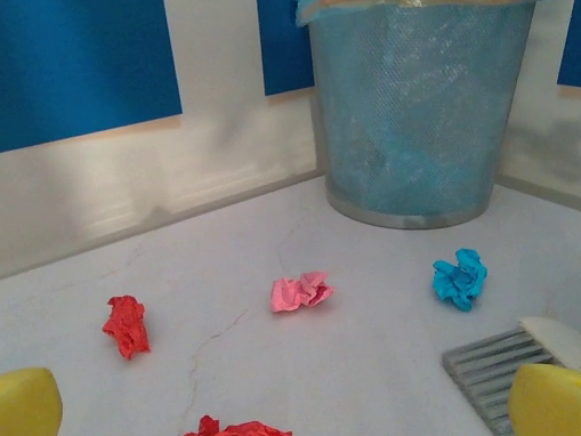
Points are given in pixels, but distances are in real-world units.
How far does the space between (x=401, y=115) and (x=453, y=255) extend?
15.4 cm

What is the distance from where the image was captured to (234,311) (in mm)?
410

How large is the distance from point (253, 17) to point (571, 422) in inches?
23.44

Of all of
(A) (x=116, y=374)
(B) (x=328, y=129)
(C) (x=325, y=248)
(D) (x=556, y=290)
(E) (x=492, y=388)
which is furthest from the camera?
(B) (x=328, y=129)

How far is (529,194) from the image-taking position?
0.59m

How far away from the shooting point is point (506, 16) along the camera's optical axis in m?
0.41

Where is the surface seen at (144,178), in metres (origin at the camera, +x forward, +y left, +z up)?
(0.577, 0.190, 0.051)

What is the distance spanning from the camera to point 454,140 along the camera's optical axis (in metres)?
0.47

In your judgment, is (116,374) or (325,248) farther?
(325,248)

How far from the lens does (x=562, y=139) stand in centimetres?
59.5

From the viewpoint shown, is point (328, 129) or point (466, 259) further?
point (328, 129)

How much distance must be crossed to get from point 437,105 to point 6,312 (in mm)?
471

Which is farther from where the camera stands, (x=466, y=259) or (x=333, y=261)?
(x=333, y=261)

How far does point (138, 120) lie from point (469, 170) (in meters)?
0.39

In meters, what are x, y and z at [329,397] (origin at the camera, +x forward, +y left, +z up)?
(0.317, -0.027, -0.127)

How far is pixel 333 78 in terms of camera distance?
484 mm

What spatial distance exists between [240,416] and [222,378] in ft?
0.13

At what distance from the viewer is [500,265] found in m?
0.45

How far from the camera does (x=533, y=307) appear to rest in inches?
15.37

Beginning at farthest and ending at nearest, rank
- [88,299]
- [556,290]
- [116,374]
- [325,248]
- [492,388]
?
[325,248], [88,299], [556,290], [116,374], [492,388]

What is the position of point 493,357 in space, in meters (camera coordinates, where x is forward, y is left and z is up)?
(0.341, -0.153, -0.106)

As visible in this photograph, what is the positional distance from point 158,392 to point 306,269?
0.630 feet

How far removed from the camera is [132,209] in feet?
1.91
